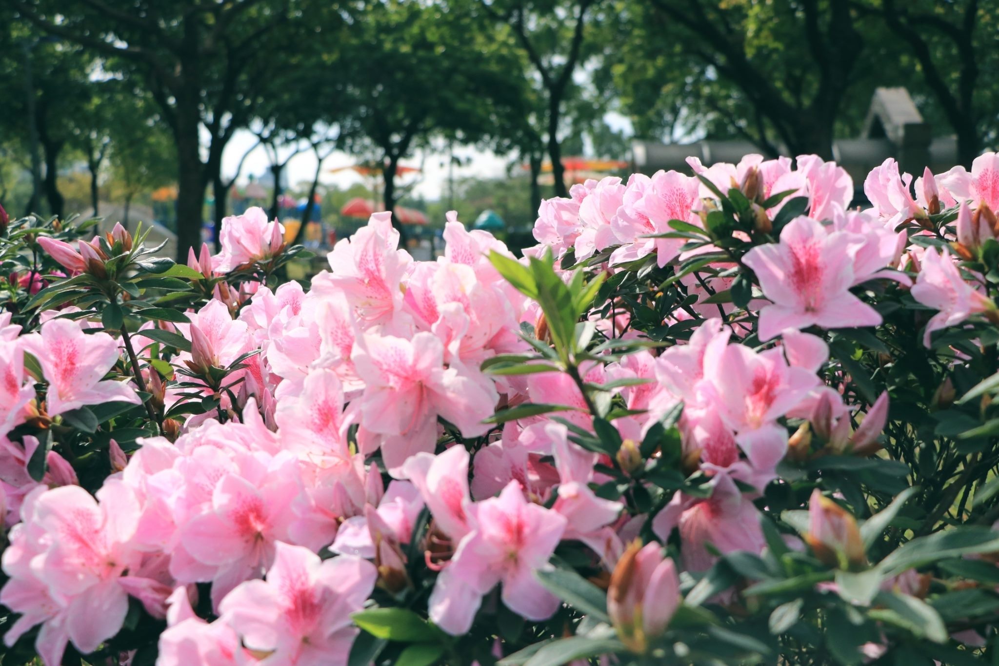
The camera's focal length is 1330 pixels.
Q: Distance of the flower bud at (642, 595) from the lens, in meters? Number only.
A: 0.595
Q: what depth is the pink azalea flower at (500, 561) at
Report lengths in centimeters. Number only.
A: 59.9
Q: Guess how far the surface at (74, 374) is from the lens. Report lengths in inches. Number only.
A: 24.2
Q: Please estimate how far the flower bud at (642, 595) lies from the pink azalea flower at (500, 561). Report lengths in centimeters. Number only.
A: 6.6
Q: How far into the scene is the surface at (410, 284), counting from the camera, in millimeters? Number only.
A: 611
